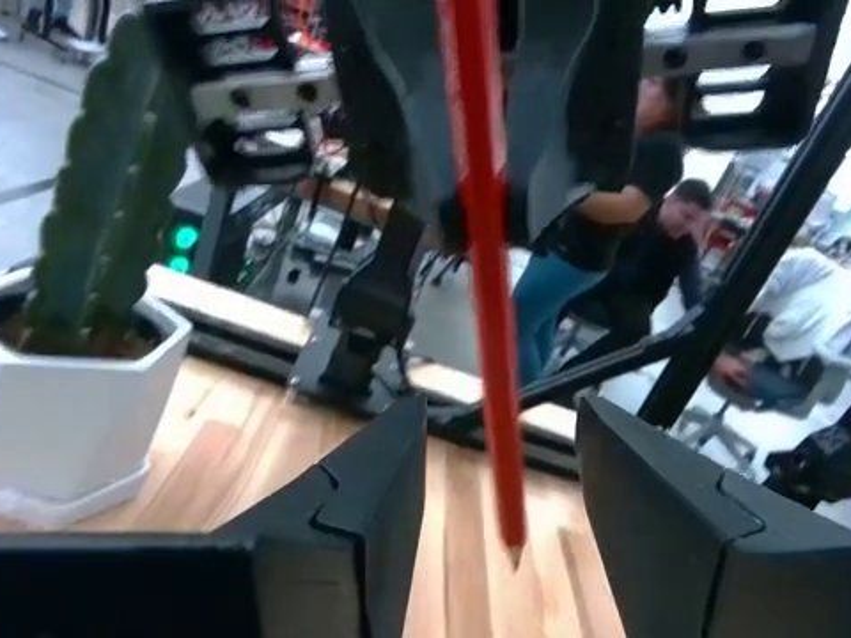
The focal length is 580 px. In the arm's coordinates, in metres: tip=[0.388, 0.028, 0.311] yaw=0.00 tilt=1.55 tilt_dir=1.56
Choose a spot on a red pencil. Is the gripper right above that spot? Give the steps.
Red pencil: pixel (468, 36)
Going straight down, the gripper lands: below the image
Error right in the image ≈ -0.032 m
Error up in the image ≈ 0.004 m
Image right, in the arm's axes = (cos(yaw), sin(yaw)) = (cos(0.00), sin(0.00)) = (1.000, 0.000)
Image up, in the arm's axes = (-sin(yaw), cos(yaw)) = (0.000, 1.000)
Move = error right · image right + error up · image up = -0.032 · (1.000, 0.000) + 0.004 · (0.000, 1.000) = (-0.032, 0.004) m
Target = tip + move = (0.388, 0.028) + (-0.032, 0.004) = (0.356, 0.032) m
Length of the move = √((-0.032)² + 0.004²) = 0.032 m
Lined up (within 0.02 m)? 0.032 ≥ 0.02, so no
